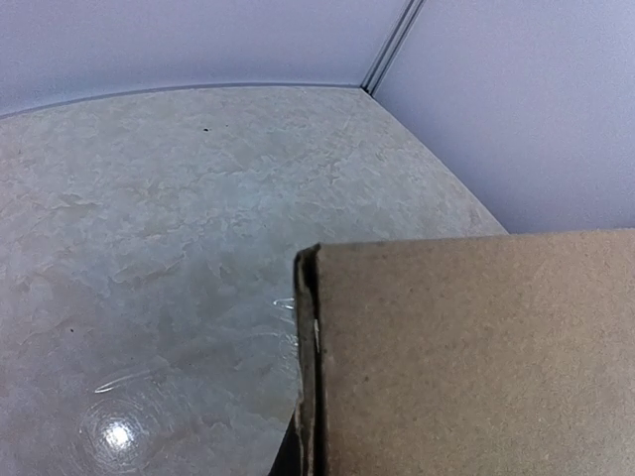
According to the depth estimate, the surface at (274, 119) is 55.0 cm from the camera.
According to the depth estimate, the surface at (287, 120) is 56.4 cm from the camera.
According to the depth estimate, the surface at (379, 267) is 5.4 cm from the camera.
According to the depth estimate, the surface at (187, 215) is 36.1 cm from the camera.
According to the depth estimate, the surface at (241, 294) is 32.8 cm from the camera.
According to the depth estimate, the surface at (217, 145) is 45.4 cm from the camera.
